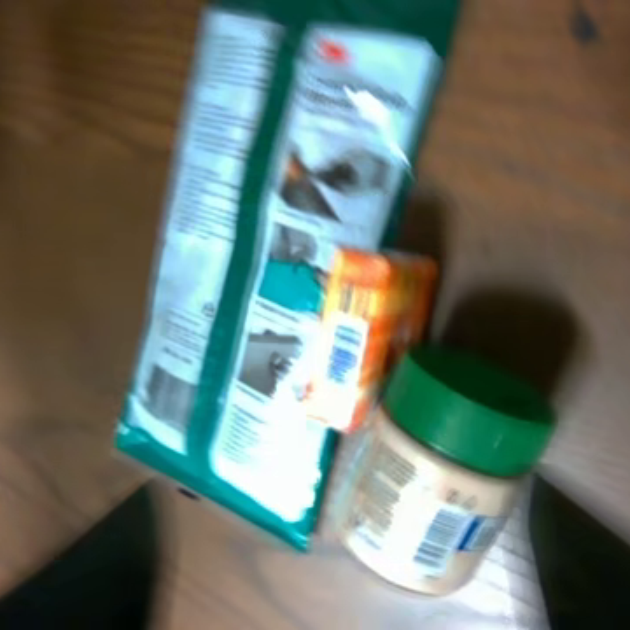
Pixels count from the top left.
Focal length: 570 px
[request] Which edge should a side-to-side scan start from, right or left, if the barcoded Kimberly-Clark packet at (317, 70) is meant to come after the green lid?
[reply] Right.
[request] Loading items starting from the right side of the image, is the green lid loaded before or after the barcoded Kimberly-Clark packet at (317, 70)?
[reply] Before.
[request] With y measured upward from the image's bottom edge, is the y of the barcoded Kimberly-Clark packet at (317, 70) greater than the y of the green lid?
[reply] Yes.
